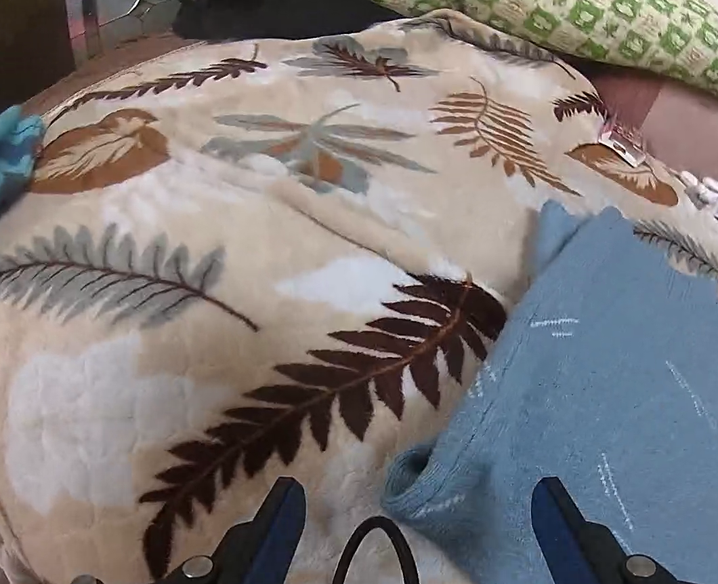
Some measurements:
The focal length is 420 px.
Of the light blue knitted garment located at x=653, y=418 and the spot at pixel x=240, y=47, which has the smaller depth? -> light blue knitted garment located at x=653, y=418
Estimate the distance between the camera and the leaf-patterned blanket located at x=179, y=351. Report lengths in m. -> 0.191
How far is the spot at pixel x=483, y=22 from where the picture was taken? Report lengths in m. -> 0.473
